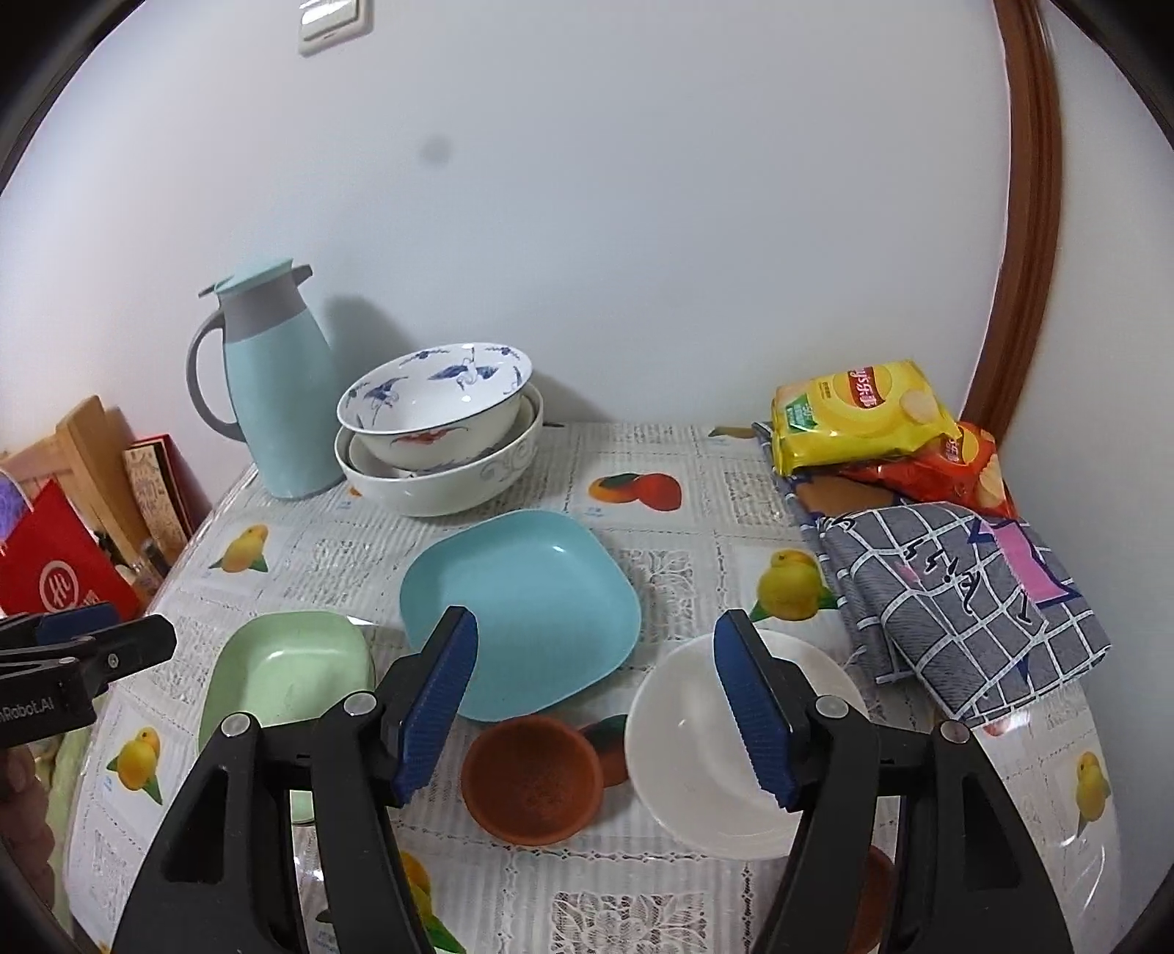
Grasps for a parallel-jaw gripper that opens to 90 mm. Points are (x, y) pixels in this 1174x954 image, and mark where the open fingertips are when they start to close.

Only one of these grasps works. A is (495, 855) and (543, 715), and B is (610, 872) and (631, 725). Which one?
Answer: A

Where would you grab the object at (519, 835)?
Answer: [[486, 847], [586, 734]]

